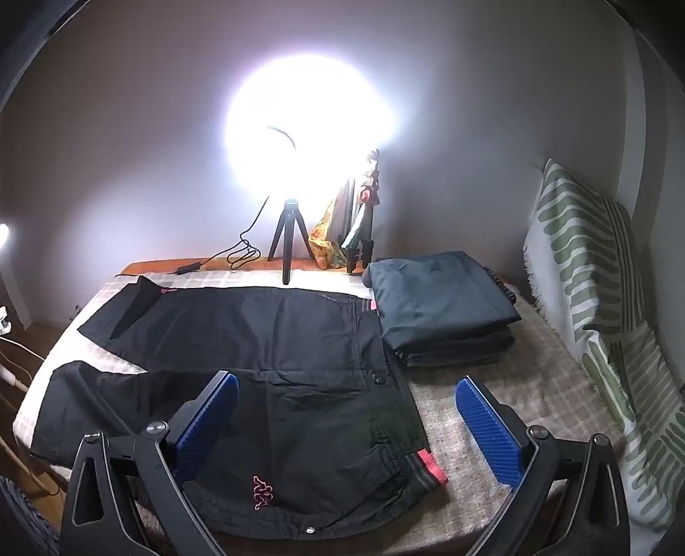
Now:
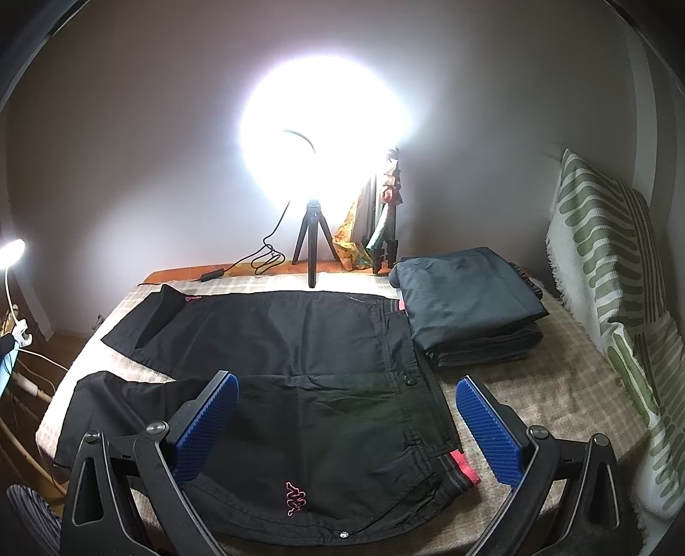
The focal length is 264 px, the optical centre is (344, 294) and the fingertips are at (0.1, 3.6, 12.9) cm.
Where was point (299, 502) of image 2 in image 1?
[265, 496]
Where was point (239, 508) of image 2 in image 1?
[208, 500]
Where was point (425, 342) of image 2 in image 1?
[395, 342]
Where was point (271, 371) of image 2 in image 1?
[242, 365]
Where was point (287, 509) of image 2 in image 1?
[255, 503]
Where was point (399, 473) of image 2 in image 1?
[367, 470]
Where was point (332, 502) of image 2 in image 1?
[300, 497]
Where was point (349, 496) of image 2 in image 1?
[317, 491]
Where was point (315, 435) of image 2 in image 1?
[283, 430]
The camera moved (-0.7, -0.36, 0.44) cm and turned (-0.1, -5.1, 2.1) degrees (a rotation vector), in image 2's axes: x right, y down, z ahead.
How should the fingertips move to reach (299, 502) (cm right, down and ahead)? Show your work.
Match in image 1: (265, 496)
Lens distortion: too large to triangulate
Estimated depth: about 21.1 cm
Right of the camera: about -4.8 cm
Down from the camera: about 21.9 cm
Offset = (right, down, depth) - fingertips = (-4.8, 21.9, 21.1) - (0.1, 3.6, 12.9) = (-4.9, 18.3, 8.2) cm
If I closed now, would that point be between the fingertips? no
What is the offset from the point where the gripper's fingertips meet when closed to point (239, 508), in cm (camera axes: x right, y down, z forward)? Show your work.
Match in image 1: (208, 500)
Lens distortion: too large to triangulate
Estimated depth: about 19.4 cm
Right of the camera: about -11.2 cm
Down from the camera: about 22.7 cm
Offset = (right, down, depth) - fingertips = (-11.2, 22.7, 19.4) - (0.1, 3.6, 12.9) = (-11.3, 19.1, 6.5) cm
If I closed now, would that point be between the fingertips? no
